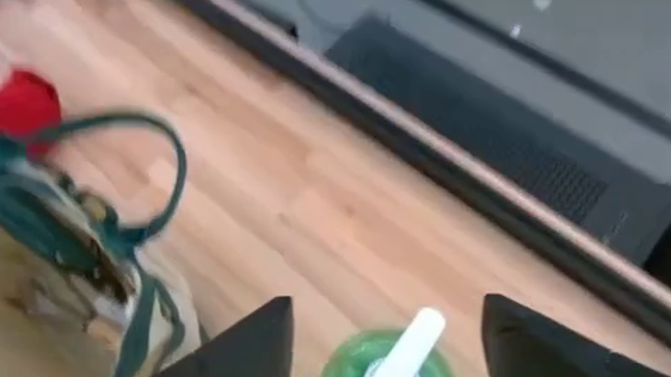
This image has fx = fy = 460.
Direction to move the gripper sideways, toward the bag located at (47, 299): left.
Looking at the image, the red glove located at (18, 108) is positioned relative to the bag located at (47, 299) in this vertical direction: up.
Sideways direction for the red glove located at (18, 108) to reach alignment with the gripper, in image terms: right.
